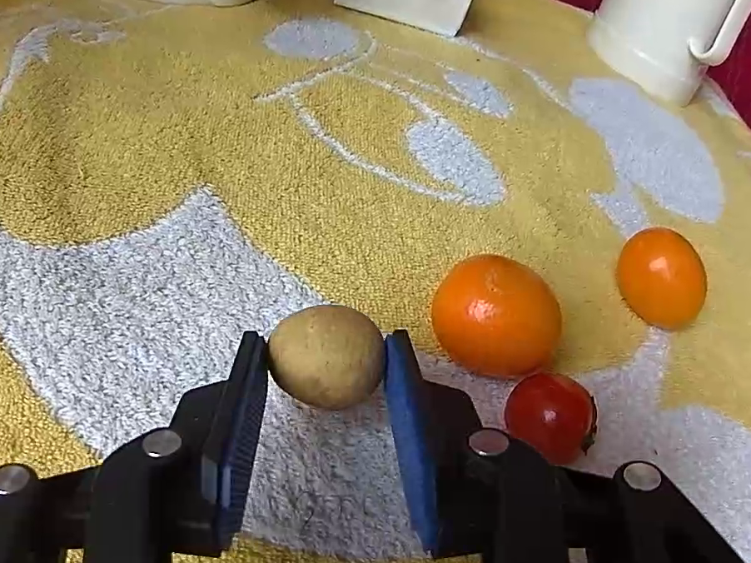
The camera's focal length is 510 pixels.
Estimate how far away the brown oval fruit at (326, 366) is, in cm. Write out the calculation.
True size ≈ 2.5 cm
Edge pixels: (326, 305), (326, 409)
Size in the image = 409 − 305 = 104 px
Depth = focal length × true size ÷ size in the image = 510 × 2.5 ÷ 104 = 12.3 cm
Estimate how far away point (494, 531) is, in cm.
6.0
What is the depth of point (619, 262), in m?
0.188
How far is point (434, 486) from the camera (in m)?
0.071
